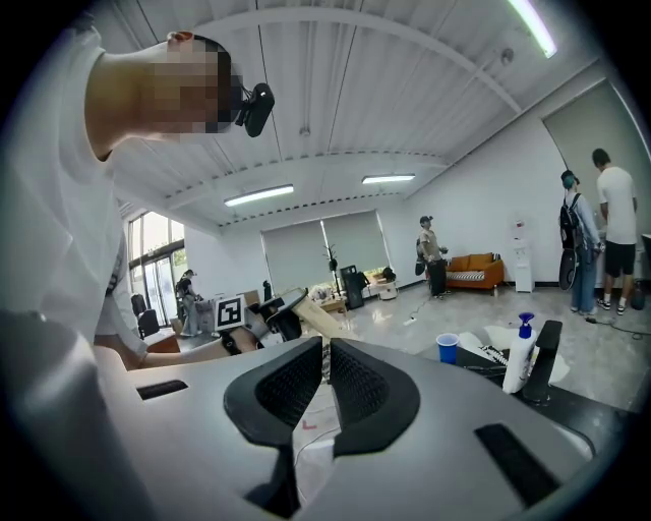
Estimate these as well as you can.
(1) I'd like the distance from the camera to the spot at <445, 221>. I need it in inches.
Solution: From the viewpoint of this photo, the spot at <445, 221> is 125.8 inches away.
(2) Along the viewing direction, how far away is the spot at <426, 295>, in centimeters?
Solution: Seen from the camera, the spot at <426, 295> lies at a depth of 308.4 centimeters.
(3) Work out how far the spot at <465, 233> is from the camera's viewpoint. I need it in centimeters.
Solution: Seen from the camera, the spot at <465, 233> lies at a depth of 270.5 centimeters.
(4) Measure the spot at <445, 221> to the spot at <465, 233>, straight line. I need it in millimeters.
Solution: Measured in 3D, the distance from the spot at <445, 221> to the spot at <465, 233> is 638 millimeters.
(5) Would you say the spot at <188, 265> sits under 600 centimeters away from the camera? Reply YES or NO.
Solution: YES
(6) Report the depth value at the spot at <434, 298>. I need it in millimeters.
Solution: The range from the camera to the spot at <434, 298> is 2726 millimeters.
